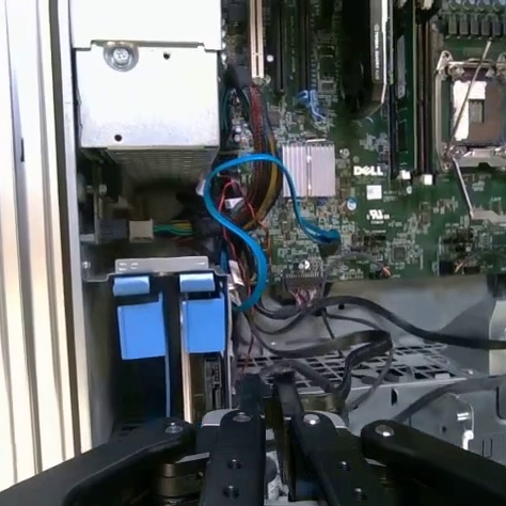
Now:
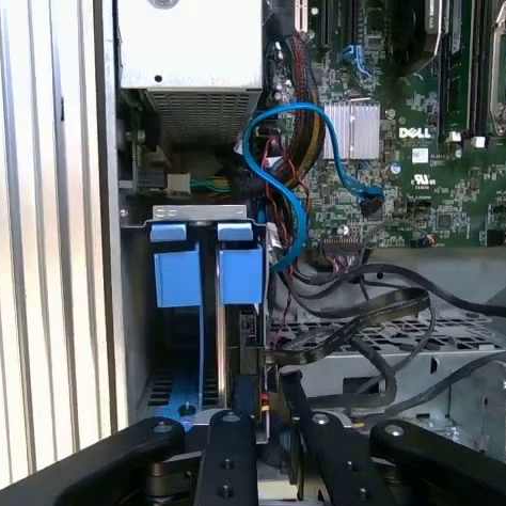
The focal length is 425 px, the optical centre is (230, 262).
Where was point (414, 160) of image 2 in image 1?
[369, 196]
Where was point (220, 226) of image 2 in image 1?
[182, 278]
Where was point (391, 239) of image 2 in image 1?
[350, 272]
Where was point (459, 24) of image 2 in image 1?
[403, 72]
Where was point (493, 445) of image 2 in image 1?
hidden
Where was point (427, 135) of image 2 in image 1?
[379, 172]
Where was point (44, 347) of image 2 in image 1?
[5, 392]
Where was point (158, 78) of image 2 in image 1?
[118, 137]
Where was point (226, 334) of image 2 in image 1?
[192, 381]
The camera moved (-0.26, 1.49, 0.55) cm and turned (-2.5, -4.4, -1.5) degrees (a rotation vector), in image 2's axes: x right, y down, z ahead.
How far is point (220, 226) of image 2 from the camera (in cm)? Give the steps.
Same point in image 1: (182, 278)
Lens distortion: small
Without the rotation = (182, 278) rotated by (2.5, 4.4, 1.5) degrees = (215, 259)
Shift in y = 259 - 226 = 33 px
Pixels from centre = 259 - 262 = -3 px
Depth = (focal length × move down - pixels from centre × move ahead) / shift = (425 × 1.49 - (-3) × 0.55) / 33 = (633.25 - (-1.65)) / 33 = 634.9 / 33 = 19.2 cm
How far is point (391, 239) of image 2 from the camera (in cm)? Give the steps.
Same point in image 1: (350, 272)
Lens distortion: small
Without the rotation = (350, 272) rotated by (2.5, 4.4, 1.5) degrees = (386, 257)
Shift in y = 257 - 239 = 18 px
Pixels from centre = 257 - 262 = -5 px
Depth = (focal length × move down - pixels from centre × move ahead) / shift = (425 × 1.49 - (-5) × 0.55) / 18 = (633.25 - (-2.75)) / 18 = 636 / 18 = 35.3 cm
